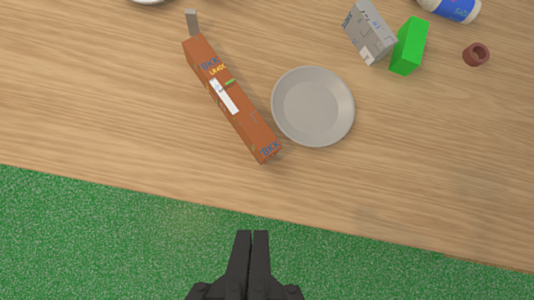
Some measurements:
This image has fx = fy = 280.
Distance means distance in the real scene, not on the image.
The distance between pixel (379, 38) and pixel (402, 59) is 66 millimeters.
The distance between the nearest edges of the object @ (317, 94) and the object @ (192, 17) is 176 millimeters.
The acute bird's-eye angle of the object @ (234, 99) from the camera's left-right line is 54 degrees.
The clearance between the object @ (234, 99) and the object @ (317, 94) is 27 millimeters.
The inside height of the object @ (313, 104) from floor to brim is 14 millimeters.
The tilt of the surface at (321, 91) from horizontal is 0 degrees.
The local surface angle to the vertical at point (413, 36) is 90 degrees.
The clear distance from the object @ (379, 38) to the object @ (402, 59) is 22 millimeters.
